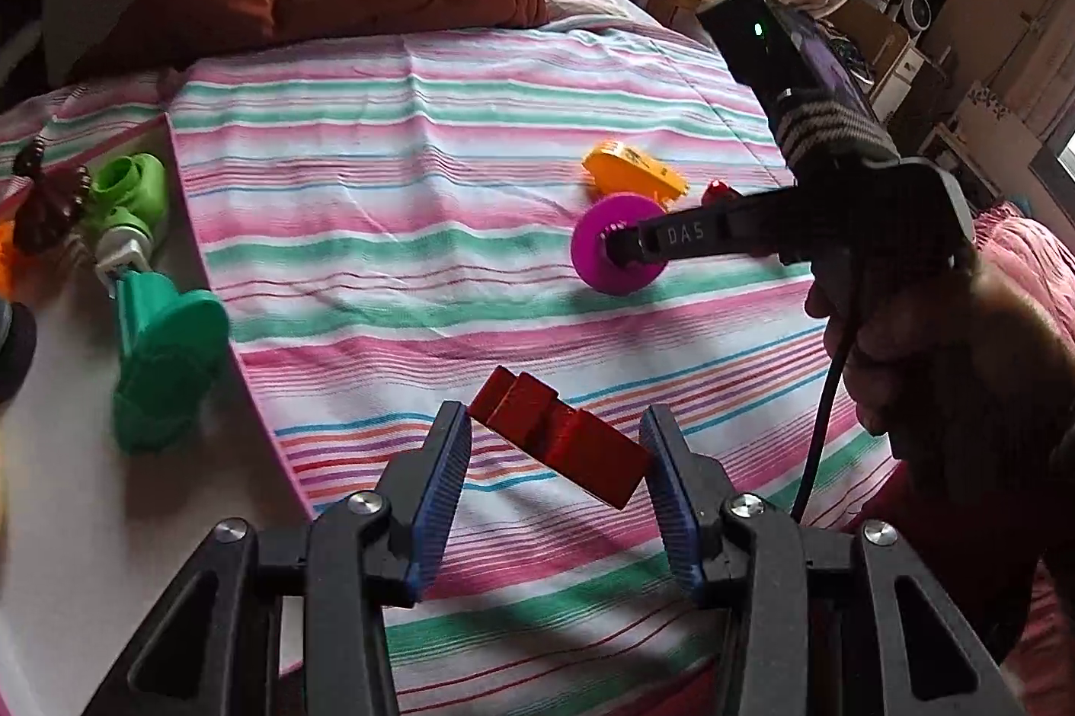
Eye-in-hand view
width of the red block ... 0.6 in
